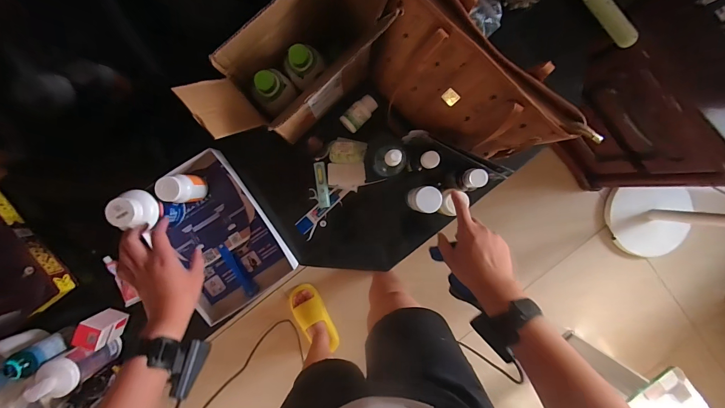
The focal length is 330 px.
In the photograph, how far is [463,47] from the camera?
480mm

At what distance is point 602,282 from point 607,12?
1.052m

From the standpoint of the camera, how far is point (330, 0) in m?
0.493

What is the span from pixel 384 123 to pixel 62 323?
2.517ft

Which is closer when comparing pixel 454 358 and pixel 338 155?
pixel 454 358

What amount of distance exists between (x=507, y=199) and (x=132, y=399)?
106.8cm

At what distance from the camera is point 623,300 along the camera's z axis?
4.356 feet

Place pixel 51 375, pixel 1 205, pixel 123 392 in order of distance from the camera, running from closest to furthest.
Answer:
pixel 123 392 < pixel 51 375 < pixel 1 205

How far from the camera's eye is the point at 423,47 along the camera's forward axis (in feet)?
1.665

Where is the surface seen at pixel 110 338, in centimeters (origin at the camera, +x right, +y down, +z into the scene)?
(-46.9, 25.0, 62.3)

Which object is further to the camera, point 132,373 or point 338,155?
point 338,155

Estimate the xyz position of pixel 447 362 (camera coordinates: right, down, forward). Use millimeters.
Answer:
(133, 249, 527)

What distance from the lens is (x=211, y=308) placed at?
0.670 metres

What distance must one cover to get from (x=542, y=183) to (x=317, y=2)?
965 mm

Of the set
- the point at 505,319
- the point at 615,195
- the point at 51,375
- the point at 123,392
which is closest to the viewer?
the point at 123,392

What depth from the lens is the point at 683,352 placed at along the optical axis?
4.314ft

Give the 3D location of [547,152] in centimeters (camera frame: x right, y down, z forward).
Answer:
(59.6, -16.7, 108.1)

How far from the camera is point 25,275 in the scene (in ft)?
1.962

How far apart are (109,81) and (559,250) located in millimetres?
1423

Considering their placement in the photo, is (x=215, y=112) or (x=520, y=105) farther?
(x=520, y=105)

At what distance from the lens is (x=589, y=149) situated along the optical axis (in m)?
1.115

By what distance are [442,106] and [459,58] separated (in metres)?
0.087

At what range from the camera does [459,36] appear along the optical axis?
471mm
